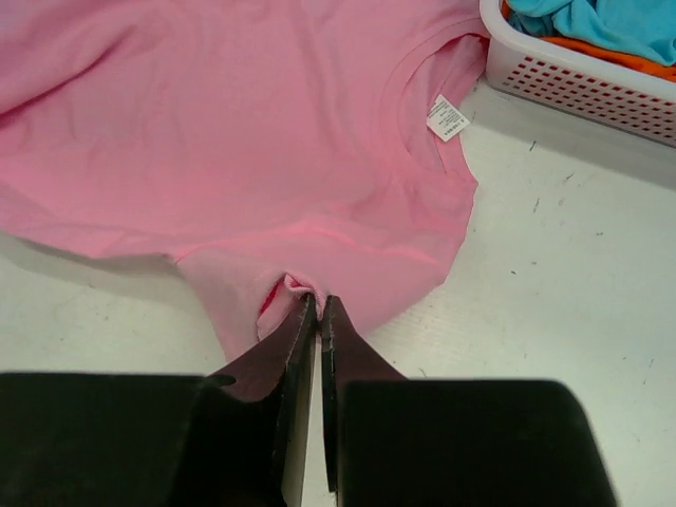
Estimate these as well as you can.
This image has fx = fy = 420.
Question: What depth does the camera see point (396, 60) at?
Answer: 39.3 centimetres.

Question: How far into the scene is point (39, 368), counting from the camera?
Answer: 35.1 centimetres.

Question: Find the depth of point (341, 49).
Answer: 39.9 centimetres.

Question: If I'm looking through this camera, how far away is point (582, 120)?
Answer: 39.8 centimetres.

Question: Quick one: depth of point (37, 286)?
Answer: 36.3 centimetres.

